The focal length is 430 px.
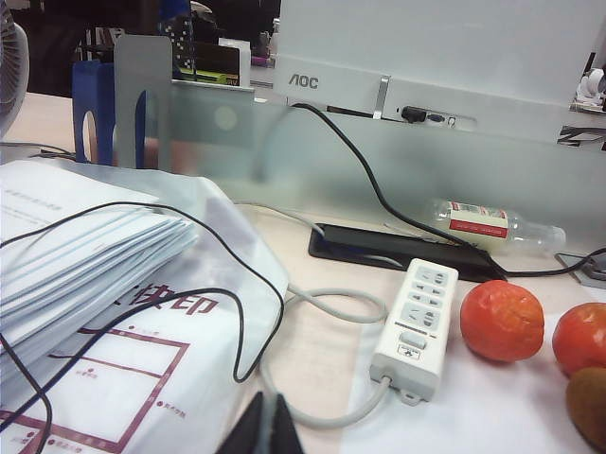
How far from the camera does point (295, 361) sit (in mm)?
378

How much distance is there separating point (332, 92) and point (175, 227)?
509 mm

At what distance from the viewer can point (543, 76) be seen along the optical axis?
70.9 centimetres

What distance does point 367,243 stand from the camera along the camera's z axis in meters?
0.602

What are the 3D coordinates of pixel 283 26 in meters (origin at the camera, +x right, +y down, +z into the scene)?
(-0.052, -0.379, 0.807)

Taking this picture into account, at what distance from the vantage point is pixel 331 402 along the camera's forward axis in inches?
13.42

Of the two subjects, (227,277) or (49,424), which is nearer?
(49,424)

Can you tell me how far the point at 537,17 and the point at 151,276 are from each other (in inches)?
27.18

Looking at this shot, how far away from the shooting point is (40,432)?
248 mm

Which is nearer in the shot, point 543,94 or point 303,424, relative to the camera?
point 303,424

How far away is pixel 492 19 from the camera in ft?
2.287

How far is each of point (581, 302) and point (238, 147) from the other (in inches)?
20.32

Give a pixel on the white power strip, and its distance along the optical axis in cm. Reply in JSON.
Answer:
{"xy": [415, 331], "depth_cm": 38.1}

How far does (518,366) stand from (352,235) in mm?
276

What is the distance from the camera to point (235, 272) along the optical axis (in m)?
0.424

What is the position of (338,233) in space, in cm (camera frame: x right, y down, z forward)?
(3.9, 0.7, 62.3)

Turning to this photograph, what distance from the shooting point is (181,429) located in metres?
0.279

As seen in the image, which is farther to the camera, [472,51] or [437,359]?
[472,51]
